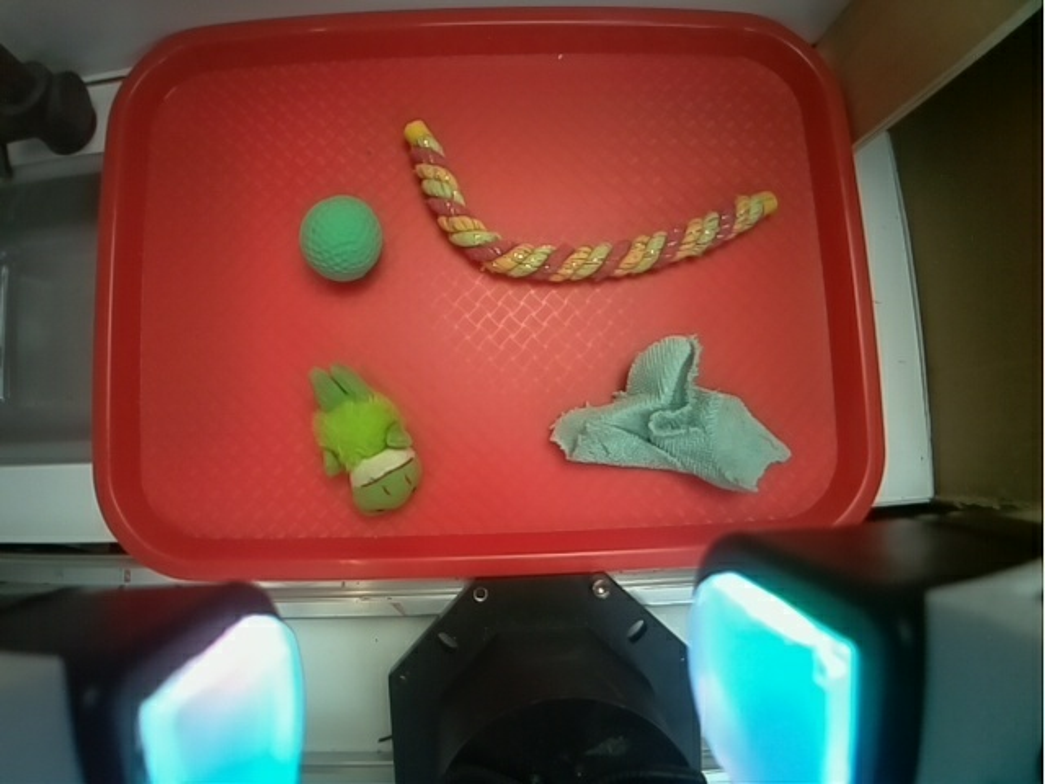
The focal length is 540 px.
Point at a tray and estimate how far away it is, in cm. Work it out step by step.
Pixel: (149, 508)
Endpoints: (95, 308), (865, 277)
Span in the image = √((865 − 95)² + (308 − 277)²) = 771 px
True span ≈ 40.1 cm
Distance = focal length × true span / span in the image = 540 × 40.1 / 771 = 28.1 cm
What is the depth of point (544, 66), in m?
0.292
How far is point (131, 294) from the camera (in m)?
0.275
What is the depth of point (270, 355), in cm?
27.7
